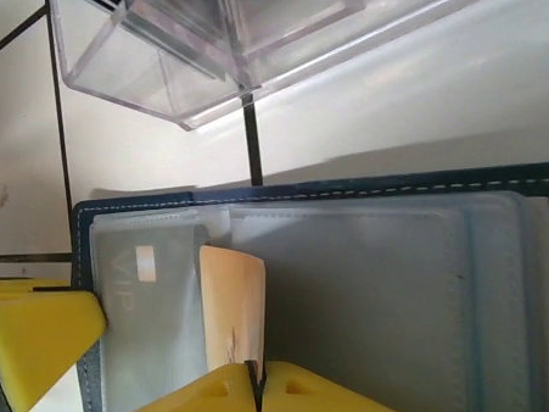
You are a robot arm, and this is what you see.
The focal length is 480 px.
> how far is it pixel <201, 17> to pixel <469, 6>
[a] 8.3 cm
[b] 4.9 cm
b
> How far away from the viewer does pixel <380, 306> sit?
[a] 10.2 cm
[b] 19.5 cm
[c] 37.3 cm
a
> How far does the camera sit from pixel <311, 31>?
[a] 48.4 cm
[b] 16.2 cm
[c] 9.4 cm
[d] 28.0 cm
c
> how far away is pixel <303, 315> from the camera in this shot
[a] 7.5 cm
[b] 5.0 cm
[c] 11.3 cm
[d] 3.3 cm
c
